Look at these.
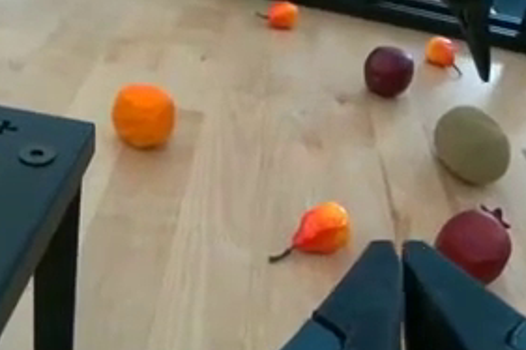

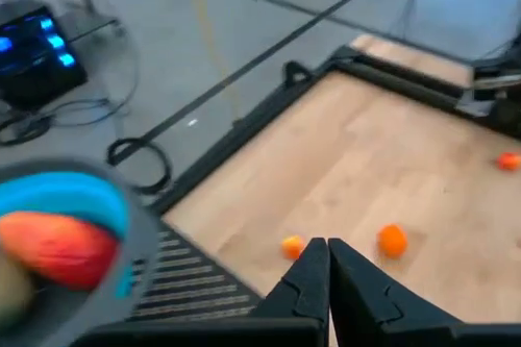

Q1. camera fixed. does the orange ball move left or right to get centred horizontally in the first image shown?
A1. right

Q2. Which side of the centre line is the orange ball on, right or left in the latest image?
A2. right

